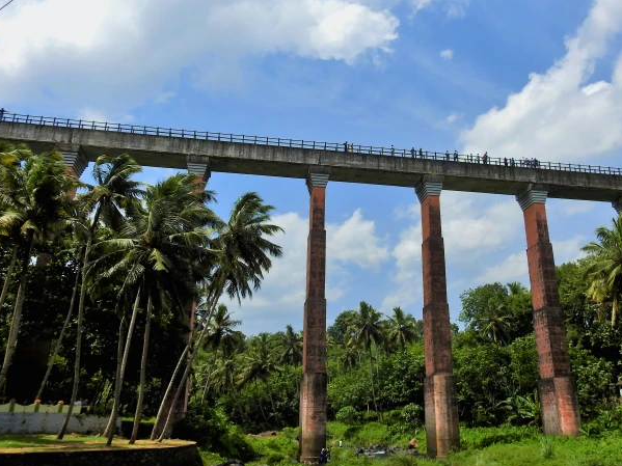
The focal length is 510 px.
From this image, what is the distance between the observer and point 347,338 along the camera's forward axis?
64.1 metres

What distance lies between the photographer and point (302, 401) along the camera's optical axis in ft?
90.9

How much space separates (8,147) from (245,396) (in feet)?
142

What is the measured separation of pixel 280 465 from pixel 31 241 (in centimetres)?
1566

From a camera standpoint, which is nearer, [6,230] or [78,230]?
[6,230]

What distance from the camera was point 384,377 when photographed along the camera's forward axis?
157 feet

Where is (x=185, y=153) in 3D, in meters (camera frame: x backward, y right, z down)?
(-31.27, -7.58, -4.86)

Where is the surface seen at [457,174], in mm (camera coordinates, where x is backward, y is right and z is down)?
(-33008, 9632, -3822)

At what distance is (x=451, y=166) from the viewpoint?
108 ft

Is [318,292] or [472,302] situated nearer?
[318,292]

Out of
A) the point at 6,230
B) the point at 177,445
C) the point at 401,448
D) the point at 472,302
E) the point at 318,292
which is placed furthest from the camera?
the point at 472,302

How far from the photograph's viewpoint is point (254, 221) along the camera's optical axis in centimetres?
2974

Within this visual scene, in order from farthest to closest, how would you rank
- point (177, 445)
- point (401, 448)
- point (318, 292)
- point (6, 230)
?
1. point (401, 448)
2. point (318, 292)
3. point (177, 445)
4. point (6, 230)

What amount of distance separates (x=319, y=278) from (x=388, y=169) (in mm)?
8589

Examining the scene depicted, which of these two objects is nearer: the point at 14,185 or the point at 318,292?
the point at 14,185

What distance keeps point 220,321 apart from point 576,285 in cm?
3163

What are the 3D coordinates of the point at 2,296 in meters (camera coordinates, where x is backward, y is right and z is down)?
(-19.69, -11.44, 2.34)

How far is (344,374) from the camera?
5875 cm

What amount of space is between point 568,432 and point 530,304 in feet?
72.2

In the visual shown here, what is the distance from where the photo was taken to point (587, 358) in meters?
35.0

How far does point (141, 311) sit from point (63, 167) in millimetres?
10086

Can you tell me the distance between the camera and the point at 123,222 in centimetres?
2626

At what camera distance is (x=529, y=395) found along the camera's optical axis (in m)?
35.1
